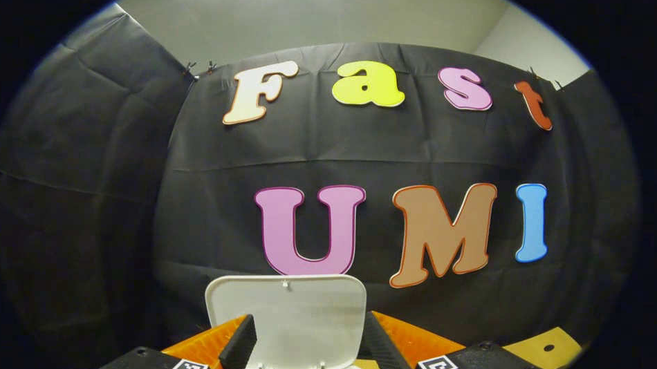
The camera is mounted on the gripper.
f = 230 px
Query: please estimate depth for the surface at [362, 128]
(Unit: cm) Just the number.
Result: 61
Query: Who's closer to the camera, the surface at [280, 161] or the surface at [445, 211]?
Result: surface at [445, 211]
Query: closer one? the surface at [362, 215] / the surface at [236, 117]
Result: surface at [362, 215]
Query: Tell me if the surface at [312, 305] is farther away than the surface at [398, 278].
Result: no
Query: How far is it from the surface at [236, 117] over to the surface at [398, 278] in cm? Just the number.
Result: 77
